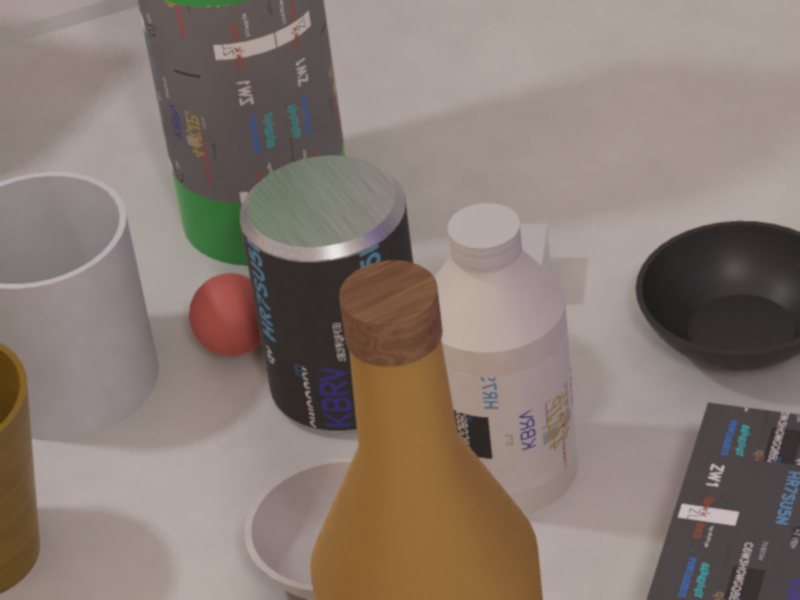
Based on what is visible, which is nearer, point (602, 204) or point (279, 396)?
point (279, 396)

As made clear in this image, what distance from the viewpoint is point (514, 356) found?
104.8 cm

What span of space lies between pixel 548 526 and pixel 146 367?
213 mm

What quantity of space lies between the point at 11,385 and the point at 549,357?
23.2 cm

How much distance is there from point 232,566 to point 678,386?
0.224m

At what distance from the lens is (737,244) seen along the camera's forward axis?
3.942 ft

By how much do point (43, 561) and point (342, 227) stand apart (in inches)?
7.84

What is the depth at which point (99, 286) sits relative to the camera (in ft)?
3.713

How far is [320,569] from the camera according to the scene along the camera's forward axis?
0.824m

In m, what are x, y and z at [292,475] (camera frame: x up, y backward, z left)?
(-0.077, -1.103, 0.047)

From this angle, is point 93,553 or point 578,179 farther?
point 578,179

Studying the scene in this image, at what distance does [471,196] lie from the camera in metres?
1.286

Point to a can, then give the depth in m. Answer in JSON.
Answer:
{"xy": [308, 269], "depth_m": 1.092}

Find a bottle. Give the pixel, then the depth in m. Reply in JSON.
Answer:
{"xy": [508, 357], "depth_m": 1.048}

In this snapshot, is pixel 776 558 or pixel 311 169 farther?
pixel 311 169

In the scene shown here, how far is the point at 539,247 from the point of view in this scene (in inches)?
47.67

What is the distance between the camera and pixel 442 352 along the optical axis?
2.538ft

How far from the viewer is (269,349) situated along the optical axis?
114.4 cm

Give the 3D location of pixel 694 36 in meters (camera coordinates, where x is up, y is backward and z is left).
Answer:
(0.144, -1.375, -0.161)
